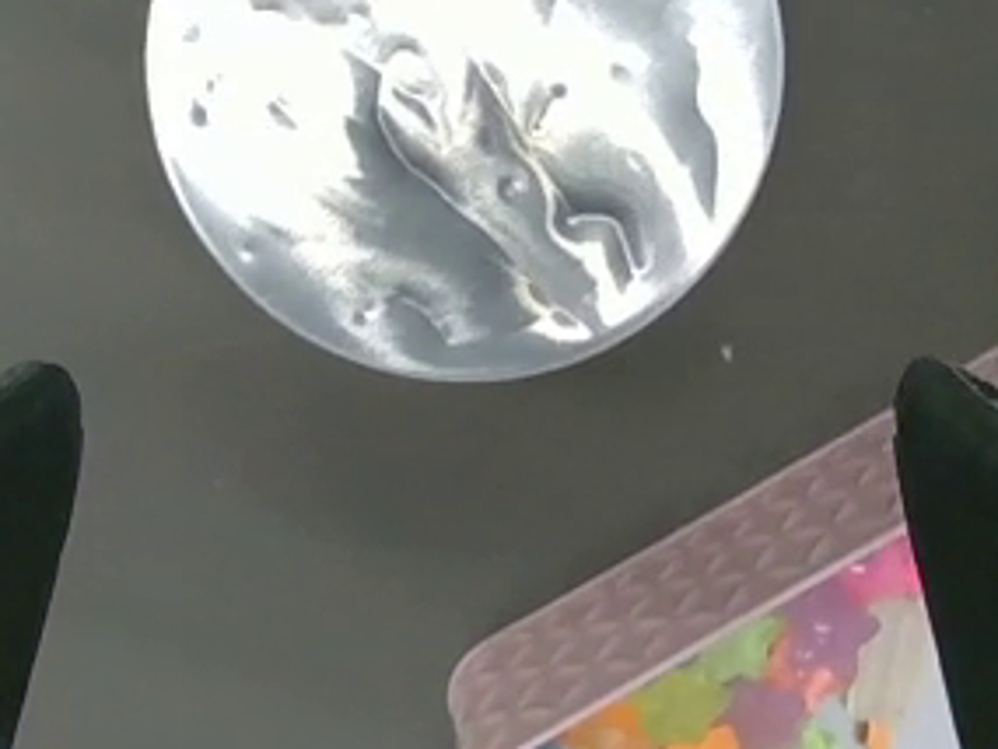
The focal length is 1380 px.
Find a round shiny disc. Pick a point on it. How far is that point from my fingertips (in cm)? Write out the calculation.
Where the fingertips would meet: pixel (483, 412), depth: about 14.9 cm
Round shiny disc: pixel (467, 117), depth: about 18.4 cm
Forward = object depth - fingertip depth = 18.4 - 14.9 = 3.5 cm
Right of the fingertips: about -0.3 cm
Down from the fingertips: about -3.5 cm
Total distance = sqrt(forward^2 + right^2 + down^2) = sqrt(3.5^2 + (-0.3)^2 + (-3.5)^2) = 5.0 cm
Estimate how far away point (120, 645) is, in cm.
28.7
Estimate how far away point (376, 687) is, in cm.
29.3
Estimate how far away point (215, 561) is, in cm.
28.7
